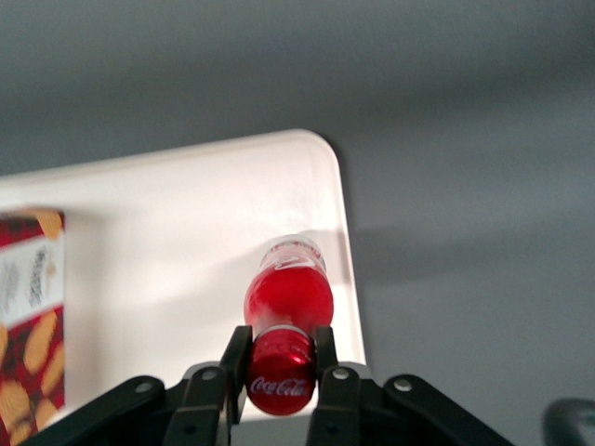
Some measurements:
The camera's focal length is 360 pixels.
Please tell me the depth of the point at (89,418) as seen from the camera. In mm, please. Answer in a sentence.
The point at (89,418) appears at a camera distance of 90 millimetres.
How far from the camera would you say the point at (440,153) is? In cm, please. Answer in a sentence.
The estimated depth of the point at (440,153) from the camera is 30.9 centimetres.
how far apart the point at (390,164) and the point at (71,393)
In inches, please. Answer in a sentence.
The direct distance between the point at (390,164) and the point at (71,393) works out to 14.8 inches.
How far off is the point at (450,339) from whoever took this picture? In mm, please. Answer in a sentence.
Seen from the camera, the point at (450,339) lies at a depth of 327 millimetres.
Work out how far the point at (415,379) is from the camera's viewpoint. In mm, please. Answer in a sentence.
The estimated depth of the point at (415,379) from the camera is 102 millimetres.
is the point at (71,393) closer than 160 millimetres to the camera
no
